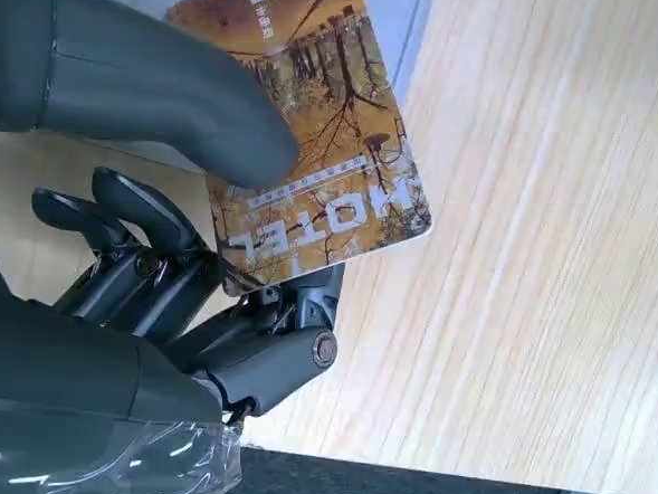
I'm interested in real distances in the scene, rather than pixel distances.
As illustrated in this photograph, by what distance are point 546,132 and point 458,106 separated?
46mm

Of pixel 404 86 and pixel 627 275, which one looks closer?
pixel 404 86

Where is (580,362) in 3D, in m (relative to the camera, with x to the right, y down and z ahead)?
(0.127, 0.059, 0.256)

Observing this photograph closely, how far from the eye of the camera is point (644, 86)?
0.227 meters

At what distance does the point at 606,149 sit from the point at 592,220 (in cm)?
3.3

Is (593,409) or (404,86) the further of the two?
(593,409)

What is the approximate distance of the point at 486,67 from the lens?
19.6 centimetres

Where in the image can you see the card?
[324, 139]

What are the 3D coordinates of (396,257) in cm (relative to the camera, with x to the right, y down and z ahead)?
(2.7, 0.4, 20.1)

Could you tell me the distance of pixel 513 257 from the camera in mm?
224

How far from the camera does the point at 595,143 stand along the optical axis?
225mm

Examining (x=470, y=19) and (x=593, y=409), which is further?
(x=593, y=409)

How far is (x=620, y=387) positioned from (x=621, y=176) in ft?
0.382

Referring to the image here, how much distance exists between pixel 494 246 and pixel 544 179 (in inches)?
1.45

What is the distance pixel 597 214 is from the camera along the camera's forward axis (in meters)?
0.236

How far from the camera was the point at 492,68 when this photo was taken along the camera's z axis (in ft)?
0.646

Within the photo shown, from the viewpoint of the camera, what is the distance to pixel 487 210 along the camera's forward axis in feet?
0.697

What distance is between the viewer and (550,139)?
215mm
